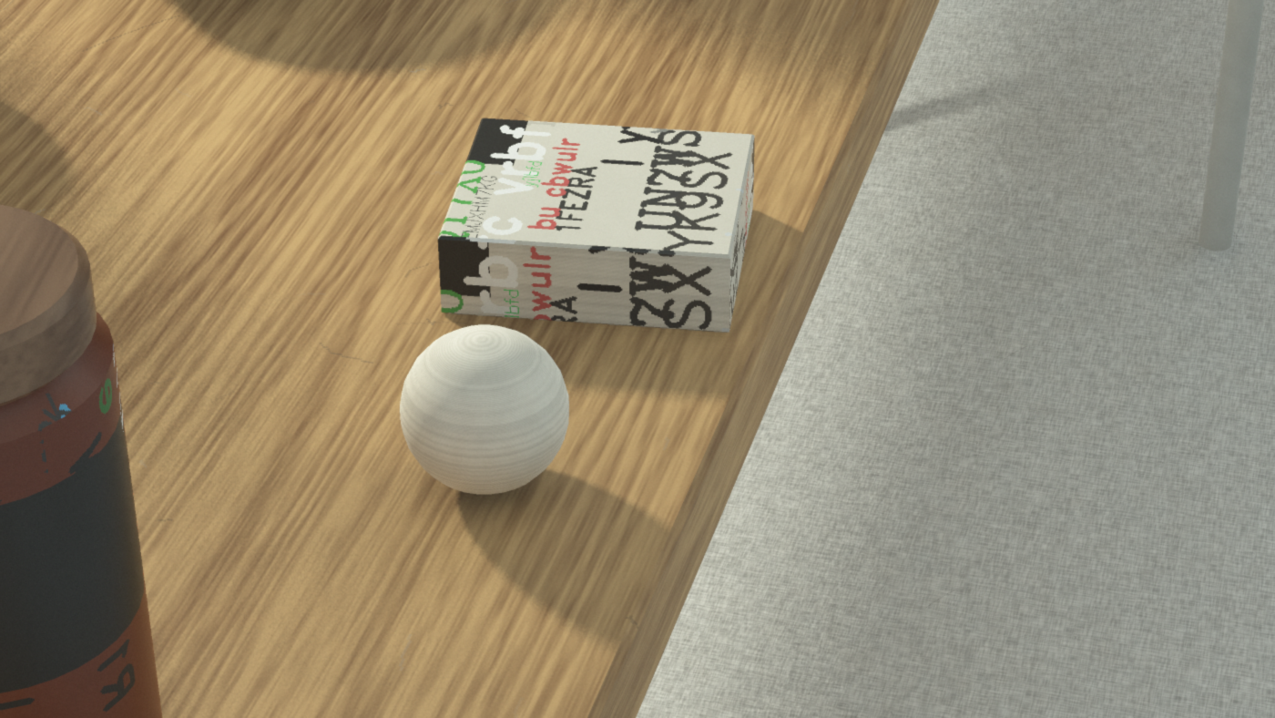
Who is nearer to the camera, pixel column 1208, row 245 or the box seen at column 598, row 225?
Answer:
the box seen at column 598, row 225
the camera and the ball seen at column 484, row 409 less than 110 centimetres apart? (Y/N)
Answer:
Y
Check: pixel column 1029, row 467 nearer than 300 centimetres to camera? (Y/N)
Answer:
Y
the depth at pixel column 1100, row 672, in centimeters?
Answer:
194 centimetres
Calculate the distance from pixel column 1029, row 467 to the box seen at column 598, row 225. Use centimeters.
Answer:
140 centimetres
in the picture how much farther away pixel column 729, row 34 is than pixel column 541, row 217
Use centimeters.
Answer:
15 centimetres
